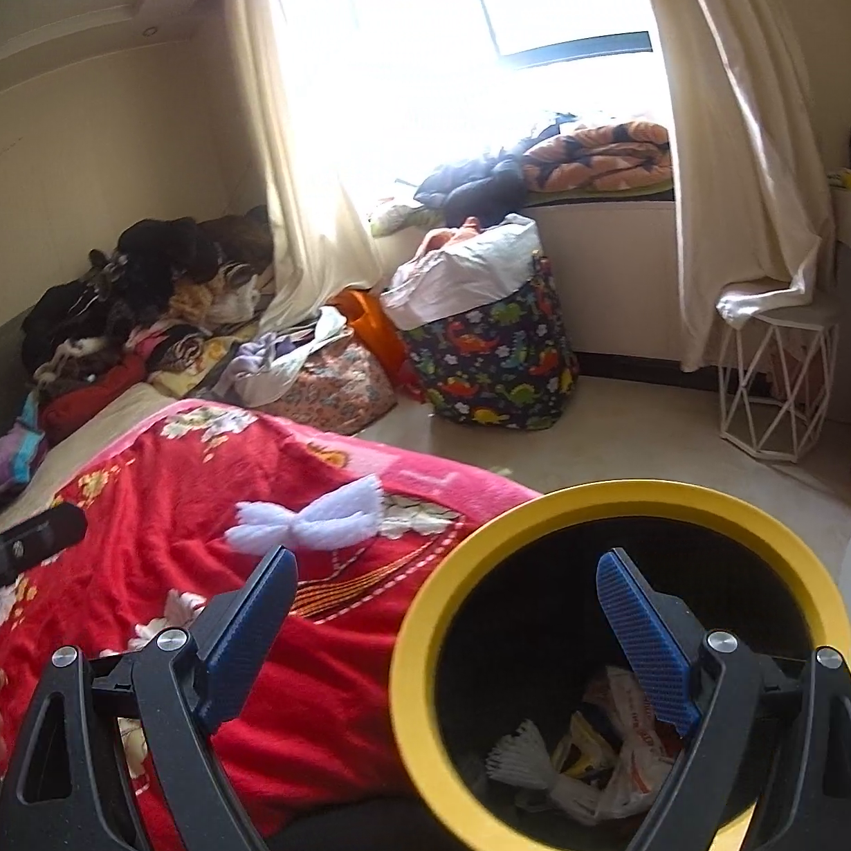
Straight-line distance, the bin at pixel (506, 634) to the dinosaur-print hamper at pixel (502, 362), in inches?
38.3
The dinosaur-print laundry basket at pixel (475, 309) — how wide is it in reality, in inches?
19.3
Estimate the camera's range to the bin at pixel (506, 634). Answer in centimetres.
27.9
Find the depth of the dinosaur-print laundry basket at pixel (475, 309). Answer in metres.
1.096
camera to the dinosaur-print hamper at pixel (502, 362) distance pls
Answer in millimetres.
1177
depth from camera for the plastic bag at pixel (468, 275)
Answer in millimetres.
1063
